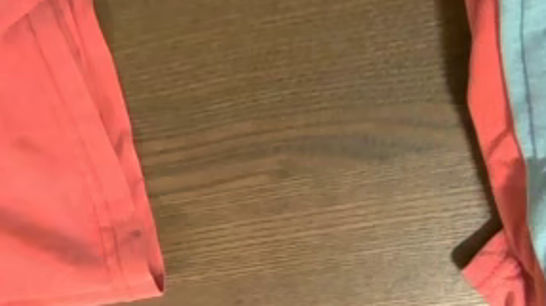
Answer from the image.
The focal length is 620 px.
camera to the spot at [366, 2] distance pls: Approximately 27 centimeters.
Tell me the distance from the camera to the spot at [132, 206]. That's 27 centimeters.
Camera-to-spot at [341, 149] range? It's about 28 centimeters away.
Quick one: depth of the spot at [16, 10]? Looks like 25 centimeters.
